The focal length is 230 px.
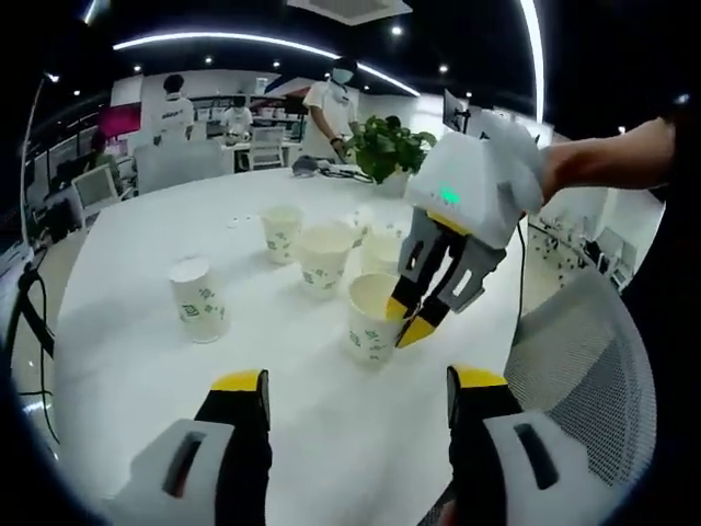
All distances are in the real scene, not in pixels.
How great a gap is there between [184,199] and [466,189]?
846 mm

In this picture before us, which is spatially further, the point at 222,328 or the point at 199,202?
the point at 199,202

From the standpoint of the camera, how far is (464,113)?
176.9cm

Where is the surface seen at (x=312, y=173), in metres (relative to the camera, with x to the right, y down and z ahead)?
(-0.205, -0.418, 1.008)

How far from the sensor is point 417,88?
14.664ft

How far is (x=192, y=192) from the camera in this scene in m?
0.686

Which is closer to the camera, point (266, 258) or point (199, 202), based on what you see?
point (266, 258)

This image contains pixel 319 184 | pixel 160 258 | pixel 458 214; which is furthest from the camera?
pixel 319 184

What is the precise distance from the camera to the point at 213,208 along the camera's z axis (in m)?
0.566

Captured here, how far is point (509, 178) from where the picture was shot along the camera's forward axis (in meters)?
0.091

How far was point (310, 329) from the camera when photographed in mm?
279

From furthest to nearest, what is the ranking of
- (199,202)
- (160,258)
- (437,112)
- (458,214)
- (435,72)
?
1. (437,112)
2. (435,72)
3. (199,202)
4. (160,258)
5. (458,214)

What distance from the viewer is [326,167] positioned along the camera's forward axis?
1156 mm

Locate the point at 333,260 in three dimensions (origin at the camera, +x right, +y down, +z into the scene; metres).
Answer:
(-0.029, -0.004, 0.287)

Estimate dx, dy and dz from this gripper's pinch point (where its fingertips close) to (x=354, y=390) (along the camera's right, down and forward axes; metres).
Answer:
(0.000, 0.082, 0.092)

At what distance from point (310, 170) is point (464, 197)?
3.285 feet

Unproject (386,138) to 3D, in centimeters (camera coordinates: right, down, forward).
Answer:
(10.3, -44.0, 72.7)

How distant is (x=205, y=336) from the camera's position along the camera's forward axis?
0.727 feet

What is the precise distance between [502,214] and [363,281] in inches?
6.09

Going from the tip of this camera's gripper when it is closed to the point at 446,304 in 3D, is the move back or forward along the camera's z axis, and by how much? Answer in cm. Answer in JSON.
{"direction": "forward", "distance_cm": 5.9}

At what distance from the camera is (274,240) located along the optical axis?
359 millimetres

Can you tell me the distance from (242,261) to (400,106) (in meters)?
6.338

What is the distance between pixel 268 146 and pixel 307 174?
2.206 metres

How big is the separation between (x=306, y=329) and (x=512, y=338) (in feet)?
1.050

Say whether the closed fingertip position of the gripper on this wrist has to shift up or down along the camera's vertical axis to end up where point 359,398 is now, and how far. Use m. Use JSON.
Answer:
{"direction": "down", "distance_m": 0.087}

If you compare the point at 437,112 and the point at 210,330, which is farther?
the point at 437,112

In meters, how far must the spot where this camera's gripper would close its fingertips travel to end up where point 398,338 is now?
0.111
